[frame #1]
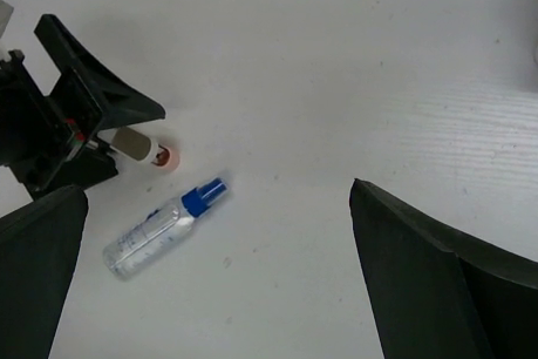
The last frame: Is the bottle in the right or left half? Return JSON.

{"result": "left"}

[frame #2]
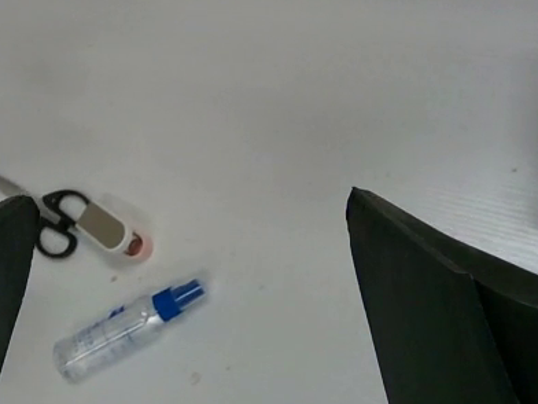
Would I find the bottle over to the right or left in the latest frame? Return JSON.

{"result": "left"}

